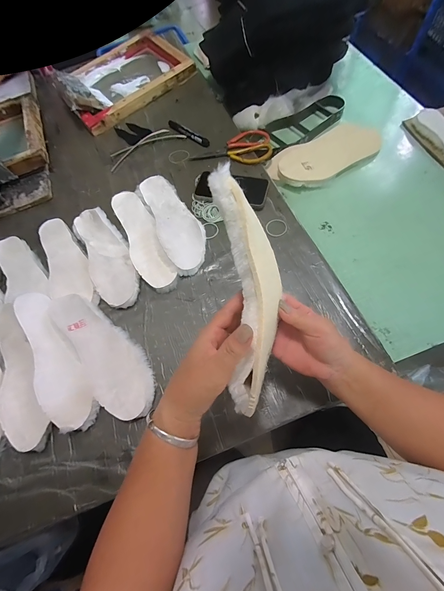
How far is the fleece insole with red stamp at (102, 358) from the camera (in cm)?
47.9
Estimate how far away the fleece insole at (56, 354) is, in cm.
47.6
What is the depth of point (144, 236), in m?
0.556
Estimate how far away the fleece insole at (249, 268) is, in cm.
28.6
